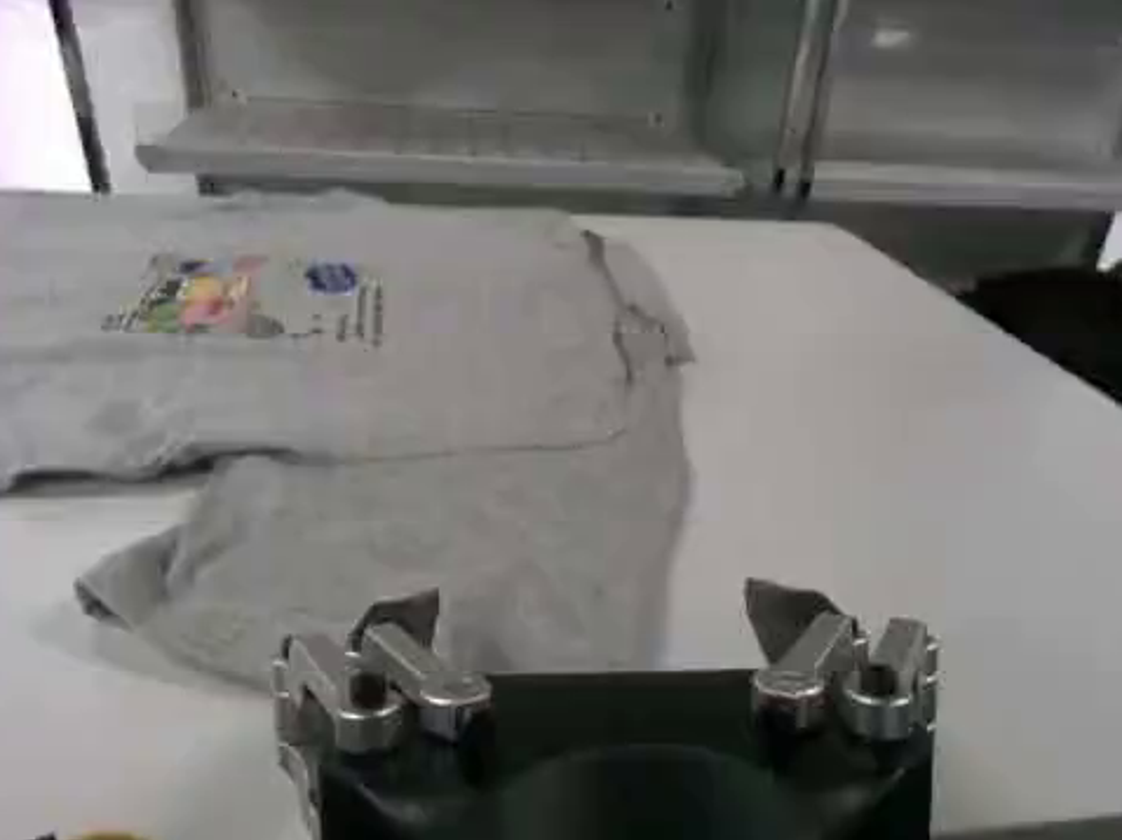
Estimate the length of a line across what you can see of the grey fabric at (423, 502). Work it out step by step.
Physical size ≈ 18.8 cm
Edge pixels: (190, 512), (683, 492)
Size in the image = √((683 - 190)² + (512 - 492)²) = 493 px
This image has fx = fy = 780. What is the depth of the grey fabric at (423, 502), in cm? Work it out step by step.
Distance from the camera = focal length · physical size / size in the image = 780 · 18.8 / 493 = 29.7 cm
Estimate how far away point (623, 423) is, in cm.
36.8
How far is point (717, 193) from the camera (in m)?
1.241
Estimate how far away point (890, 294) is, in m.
0.567
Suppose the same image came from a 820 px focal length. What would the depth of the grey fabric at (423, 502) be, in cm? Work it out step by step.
Distance from the camera = focal length · physical size / size in the image = 820 · 18.8 / 493 = 31.3 cm
